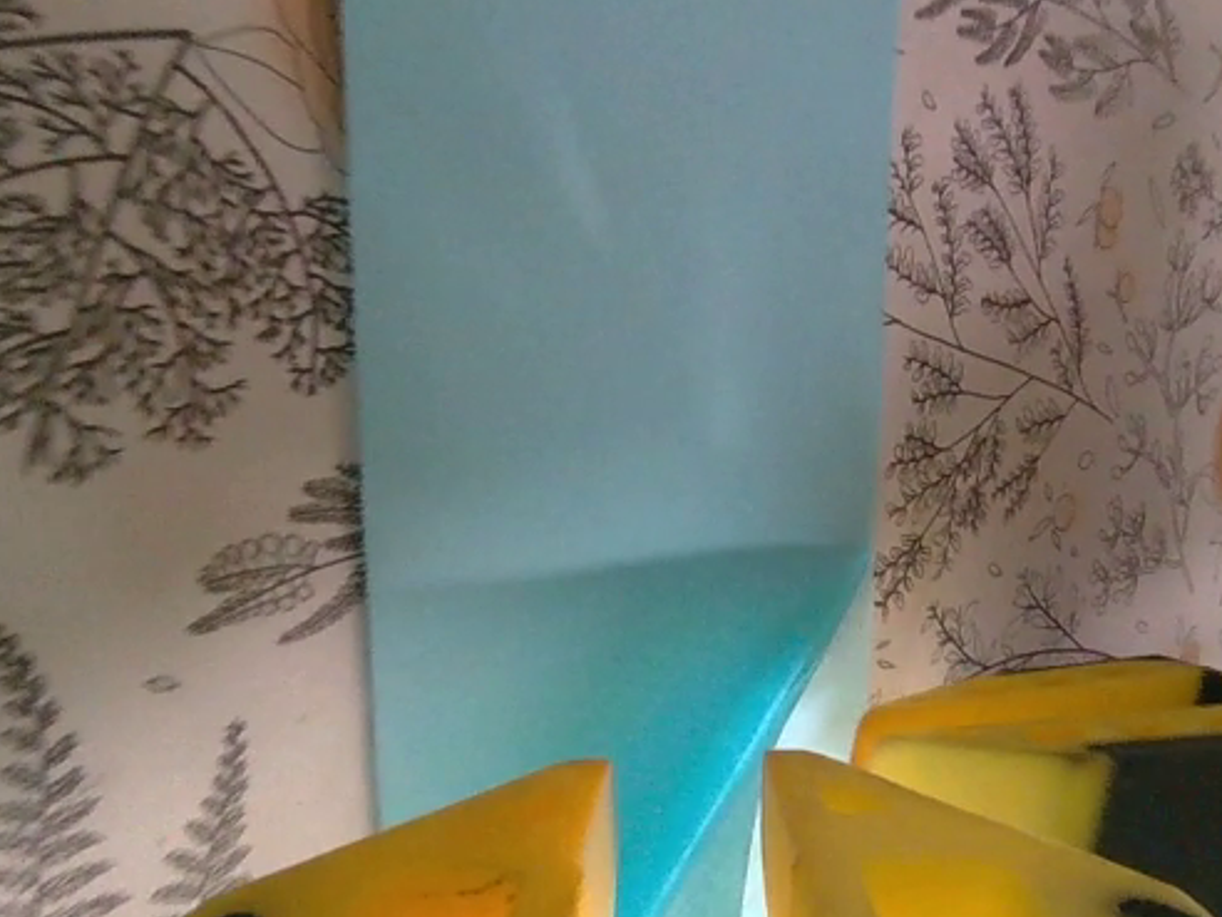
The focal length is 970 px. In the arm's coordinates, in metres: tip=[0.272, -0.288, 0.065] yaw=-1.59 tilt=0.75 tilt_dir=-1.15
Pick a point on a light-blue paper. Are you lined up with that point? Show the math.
Light-blue paper: pixel (622, 85)
Where the gripper would land if it went straight down: (454, 664)
Offset right in the picture ≈ 0.028 m
Offset up in the picture ≈ 0.078 m
Picture right, in the arm's axes = (cos(yaw), sin(yaw)) = (cos(-1.59), sin(-1.59)) = (-0.019, -1.000)
Picture up, in the arm's axes = (-sin(yaw), cos(yaw)) = (1.000, -0.019)
Move = offset right × picture right + offset up × picture up = 0.028 × (-0.019, -1.000) + 0.078 × (1.000, -0.019) = (0.077, -0.029) m
Target = tip + move = (0.272, -0.288) + (0.077, -0.029) = (0.349, -0.317) m
Length of the move = √(0.077² + (-0.029)²) = 0.082 m
Lined up (within 0.02 m)? 0.082 ≥ 0.02, so no
